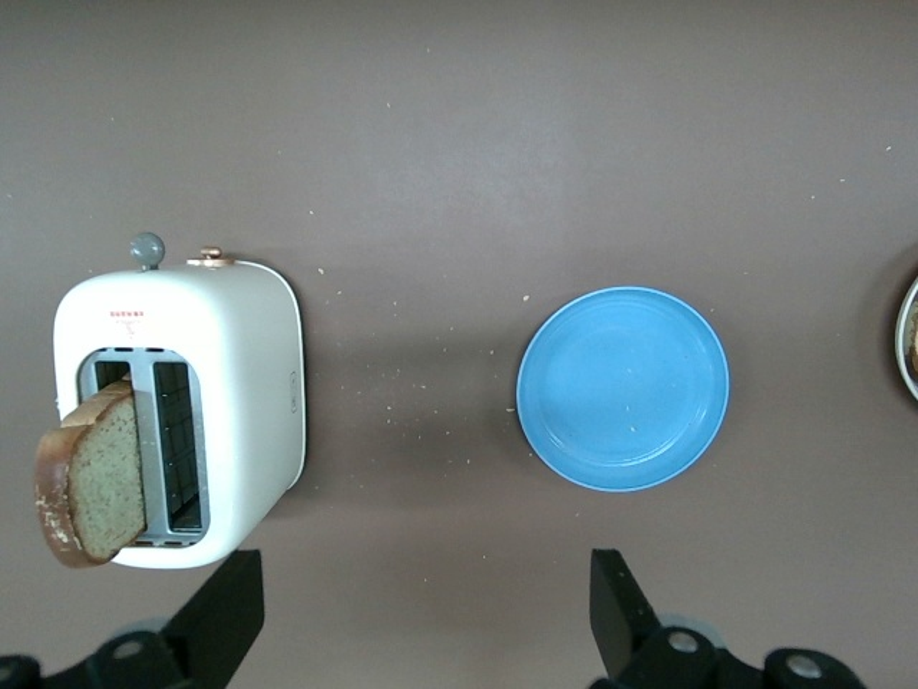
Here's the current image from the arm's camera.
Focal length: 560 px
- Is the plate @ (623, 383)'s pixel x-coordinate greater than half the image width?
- Yes.
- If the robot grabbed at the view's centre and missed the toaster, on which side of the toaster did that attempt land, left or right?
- Right.
